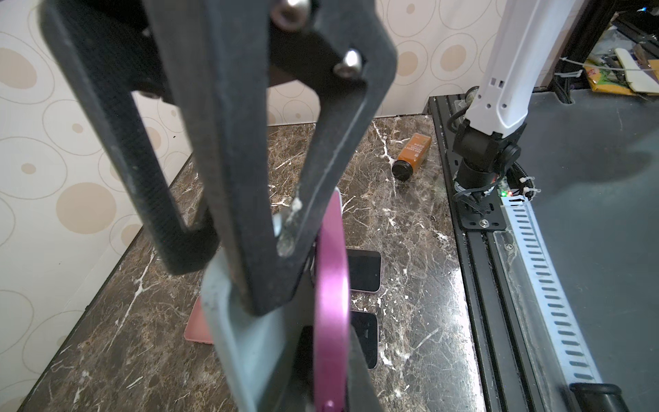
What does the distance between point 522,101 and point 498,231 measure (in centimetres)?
20.0

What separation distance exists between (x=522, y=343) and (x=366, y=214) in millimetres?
290

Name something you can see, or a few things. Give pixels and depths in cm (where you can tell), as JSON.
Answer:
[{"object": "purple phone", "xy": [331, 302]}, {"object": "orange bottle", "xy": [414, 153], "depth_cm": 48.6}]

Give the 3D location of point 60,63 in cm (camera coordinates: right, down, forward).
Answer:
(-7.2, -3.6, 6.2)

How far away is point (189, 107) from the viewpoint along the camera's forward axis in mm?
39

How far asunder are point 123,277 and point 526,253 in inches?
30.50

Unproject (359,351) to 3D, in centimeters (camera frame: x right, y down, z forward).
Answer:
(1.1, 4.5, 7.7)

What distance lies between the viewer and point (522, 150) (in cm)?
48.6

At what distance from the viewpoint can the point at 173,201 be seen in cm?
7.9

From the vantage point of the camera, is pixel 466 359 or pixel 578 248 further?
pixel 578 248

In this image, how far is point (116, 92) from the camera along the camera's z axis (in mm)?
66

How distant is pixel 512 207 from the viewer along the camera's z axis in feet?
1.368

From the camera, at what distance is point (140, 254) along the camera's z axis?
528 mm

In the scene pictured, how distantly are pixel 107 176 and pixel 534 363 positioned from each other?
855 millimetres

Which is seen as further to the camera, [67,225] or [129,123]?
[67,225]

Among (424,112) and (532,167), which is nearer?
(532,167)

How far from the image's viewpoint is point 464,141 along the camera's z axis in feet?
1.191

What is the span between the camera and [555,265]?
352 mm
